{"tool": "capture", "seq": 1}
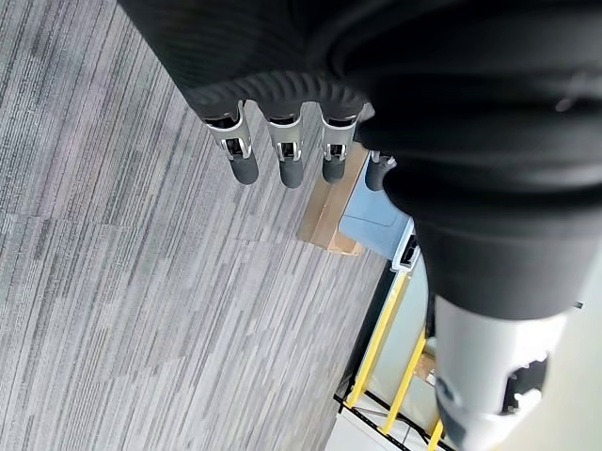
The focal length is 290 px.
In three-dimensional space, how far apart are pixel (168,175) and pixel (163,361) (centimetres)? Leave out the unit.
50.0

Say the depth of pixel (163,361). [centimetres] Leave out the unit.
78.9

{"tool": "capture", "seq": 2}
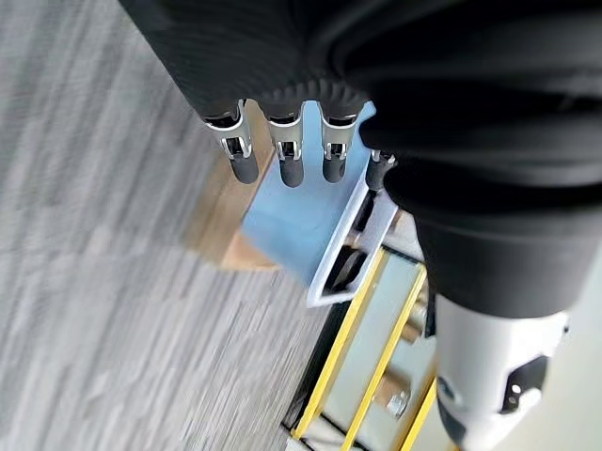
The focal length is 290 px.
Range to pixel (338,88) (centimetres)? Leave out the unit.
8.1

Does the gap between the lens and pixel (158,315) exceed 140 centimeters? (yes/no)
No

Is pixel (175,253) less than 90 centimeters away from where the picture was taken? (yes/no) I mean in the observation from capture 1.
Yes

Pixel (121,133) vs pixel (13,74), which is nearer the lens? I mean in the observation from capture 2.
pixel (13,74)

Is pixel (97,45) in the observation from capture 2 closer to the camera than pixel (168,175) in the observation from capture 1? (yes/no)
Yes

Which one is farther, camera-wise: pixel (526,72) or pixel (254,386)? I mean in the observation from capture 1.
pixel (254,386)

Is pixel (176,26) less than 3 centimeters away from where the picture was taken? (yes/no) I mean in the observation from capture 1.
No

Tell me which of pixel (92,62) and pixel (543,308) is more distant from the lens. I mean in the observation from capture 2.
pixel (92,62)

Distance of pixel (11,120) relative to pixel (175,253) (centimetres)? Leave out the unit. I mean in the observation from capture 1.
36.8

